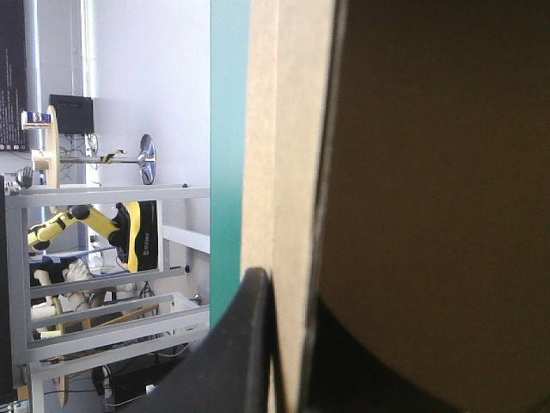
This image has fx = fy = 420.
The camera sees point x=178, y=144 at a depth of 11.4 feet.
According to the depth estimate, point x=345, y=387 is 0.2 feet from the camera.
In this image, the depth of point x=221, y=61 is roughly 1.9 feet.
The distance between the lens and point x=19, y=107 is 14.8 feet.
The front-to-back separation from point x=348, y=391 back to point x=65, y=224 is 12.3 feet.
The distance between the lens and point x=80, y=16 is 15.9 feet.
